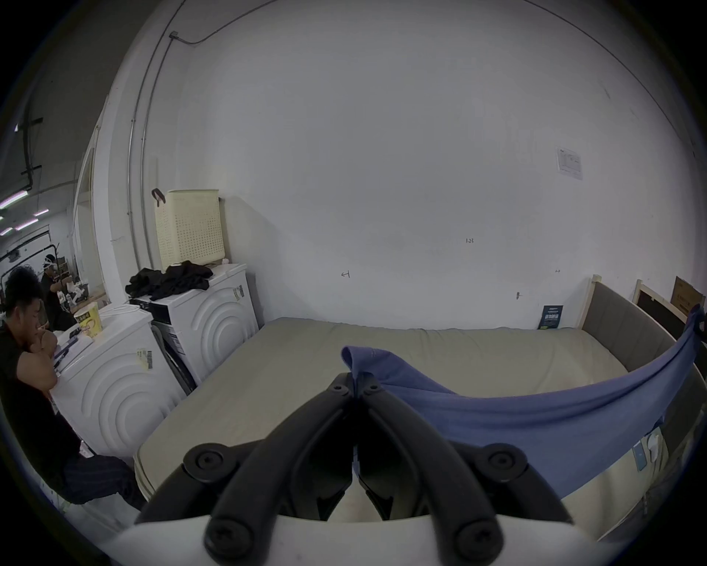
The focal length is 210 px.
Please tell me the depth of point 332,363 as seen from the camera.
0.830 meters
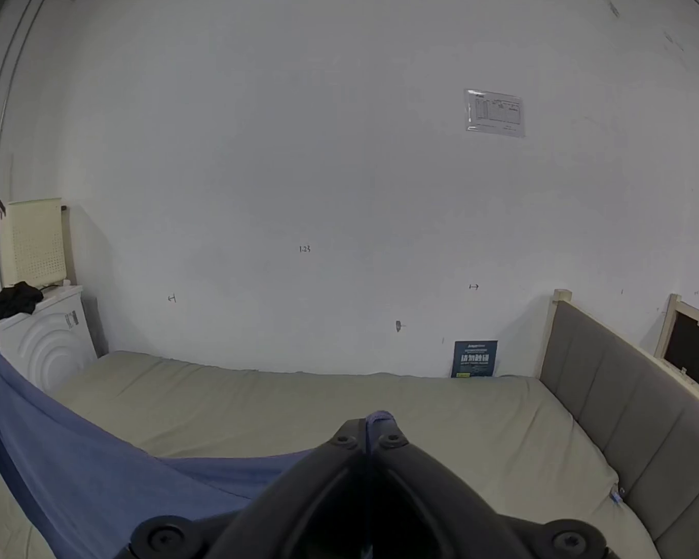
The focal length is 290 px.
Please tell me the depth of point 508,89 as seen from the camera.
0.802 meters
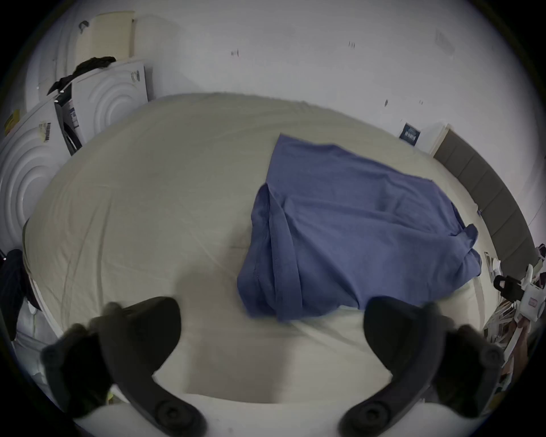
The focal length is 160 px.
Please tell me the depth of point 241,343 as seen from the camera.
0.115 meters
